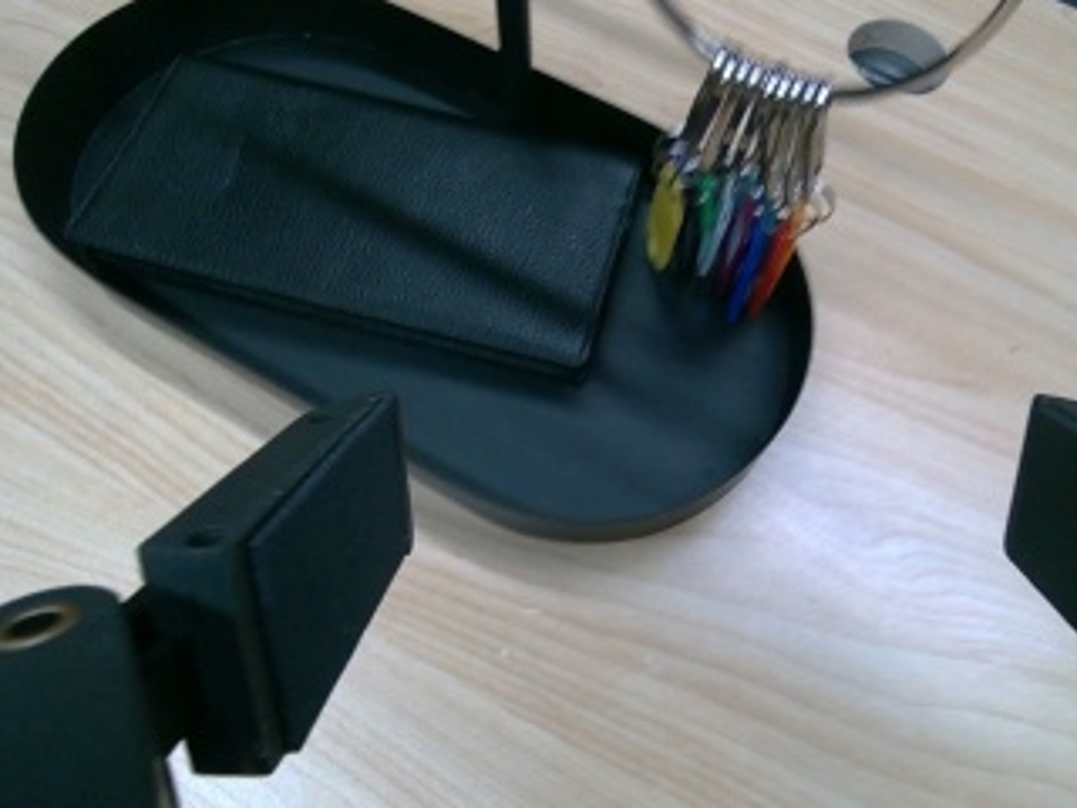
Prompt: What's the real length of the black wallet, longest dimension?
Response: 0.183 m.

